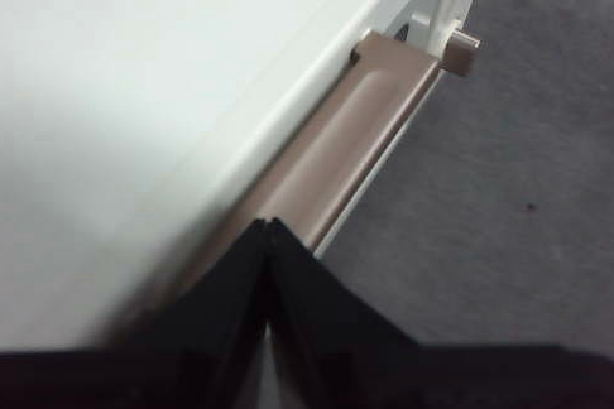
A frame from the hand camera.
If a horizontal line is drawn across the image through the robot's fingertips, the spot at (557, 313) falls below it.
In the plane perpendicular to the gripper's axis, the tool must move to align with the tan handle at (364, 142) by 3.0 cm right and 0.3 cm up.
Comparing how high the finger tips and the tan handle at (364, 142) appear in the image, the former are lower.
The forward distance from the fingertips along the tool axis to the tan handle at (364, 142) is 6.0 cm.
